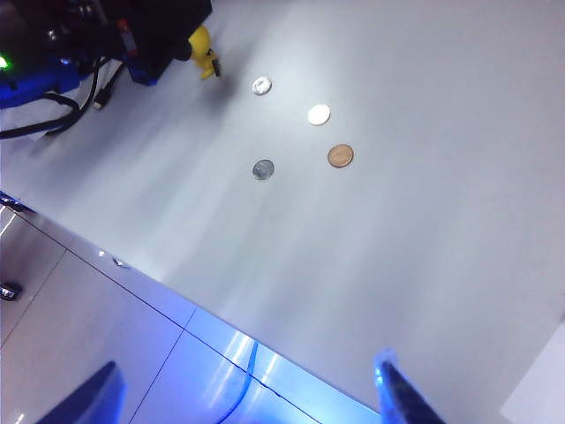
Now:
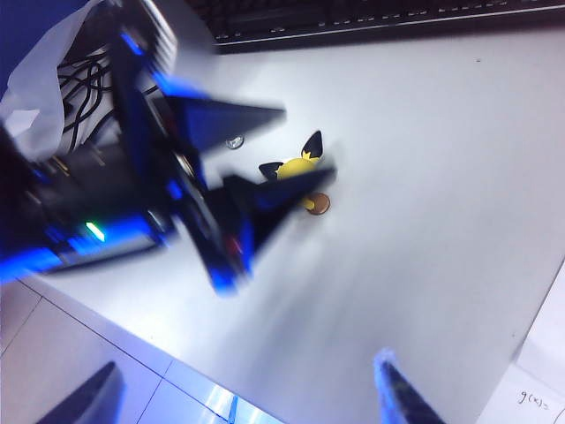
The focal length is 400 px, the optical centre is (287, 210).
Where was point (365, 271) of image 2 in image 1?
[401, 223]
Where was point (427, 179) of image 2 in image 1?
[475, 125]
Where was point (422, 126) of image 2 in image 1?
[470, 67]
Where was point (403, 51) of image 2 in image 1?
out of view
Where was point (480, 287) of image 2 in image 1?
[530, 242]
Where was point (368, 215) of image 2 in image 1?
[407, 163]
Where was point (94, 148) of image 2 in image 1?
moved
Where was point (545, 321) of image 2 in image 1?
out of view
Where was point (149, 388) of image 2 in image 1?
[170, 339]
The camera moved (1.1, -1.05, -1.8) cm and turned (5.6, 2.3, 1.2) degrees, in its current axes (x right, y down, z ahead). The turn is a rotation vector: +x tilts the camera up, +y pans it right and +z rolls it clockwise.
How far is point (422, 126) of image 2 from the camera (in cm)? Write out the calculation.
In image 1: (470, 67)
Lens distortion: small
With the camera's turn undone = (470, 67) rotated by (-5.6, -2.3, -1.2) degrees = (443, 108)
Shift in x = 443 - 422 = 21 px
Pixels from centre = 443 - 287 = 156 px
Depth = (focal length * move right - pixels from centre * move ahead) / shift = (400 * 1.1 - 156 * (-1.8)) / 21 = (440 - (-280.8)) / 21 = 720.8 / 21 = 34.3 cm
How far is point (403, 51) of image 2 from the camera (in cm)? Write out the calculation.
In image 1: out of view, so can't triangulate
Depth ~ 38.2 cm
